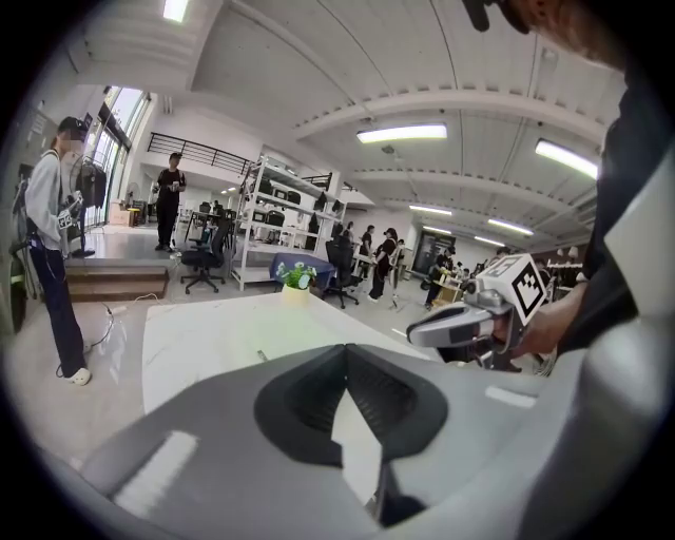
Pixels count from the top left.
The distance between the lens and the spot at pixel column 396, row 127 is 1.5m.
Checking the spot at pixel column 336, row 143 against the spot at pixel column 354, row 176, the farther from the camera turns out to be the spot at pixel column 354, row 176.
Relative to the camera, the spot at pixel column 438, row 138 sits at a depth of 1.8m.
From the spot at pixel column 338, row 258 to the spot at pixel column 354, row 176 it is 2.8m.
